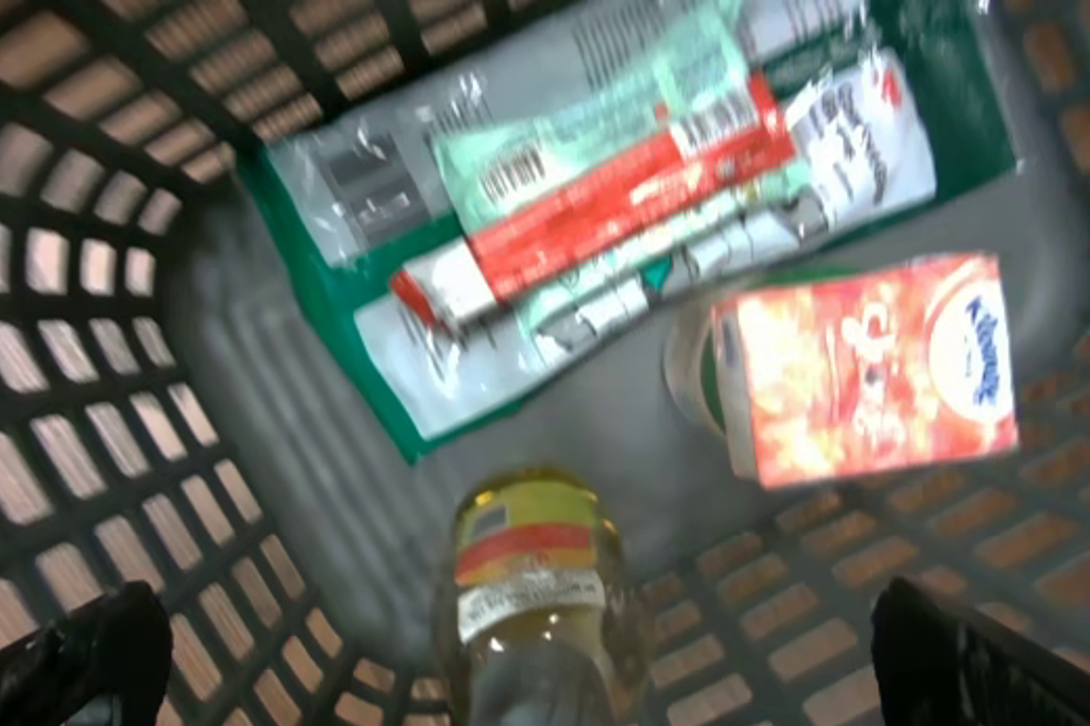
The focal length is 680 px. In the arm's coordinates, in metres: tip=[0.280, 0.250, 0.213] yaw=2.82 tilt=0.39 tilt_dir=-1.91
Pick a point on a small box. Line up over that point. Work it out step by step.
Small box: pixel (863, 358)
Going straight down, the gripper lands at: (516, 425)
Gap right in the image ~ 0.093 m
Gap up in the image ~ 0.034 m
Image right, in the arm's axes = (cos(yaw), sin(yaw)) = (cos(2.82), sin(2.82)) = (-0.949, 0.316)
Image up, in the arm's axes = (-sin(yaw), cos(yaw)) = (-0.316, -0.949)
Move = gap right * image right + gap up * image up = 0.093 * (-0.949, 0.316) + 0.034 * (-0.316, -0.949) = (-0.099, -0.003) m
New position = tip + move = (0.280, 0.250) + (-0.099, -0.003) = (0.181, 0.247) m
Length of the move = sqrt((-0.099)**2 + (-0.003)**2) = 0.099 m
Already lined up (within 0.02 m)? 0.099 >= 0.02, so no
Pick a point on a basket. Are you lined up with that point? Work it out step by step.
Basket: pixel (82, 331)
Going straight down, the gripper lands at: (516, 425)
Gap right in the image ~ -0.147 m
Gap up in the image ~ 0.040 m
Image right, in the arm's axes = (cos(yaw), sin(yaw)) = (cos(2.82), sin(2.82)) = (-0.949, 0.316)
Image up, in the arm's axes = (-sin(yaw), cos(yaw)) = (-0.316, -0.949)
Move = gap right * image right + gap up * image up = -0.147 * (-0.949, 0.316) + 0.040 * (-0.316, -0.949) = (0.127, -0.084) m
New position = tip + move = (0.280, 0.250) + (0.127, -0.084) = (0.407, 0.166) m
Length of the move = sqrt(0.127**2 + (-0.084)**2) = 0.152 m
Lined up (within 0.02 m)? 0.152 >= 0.02, so no
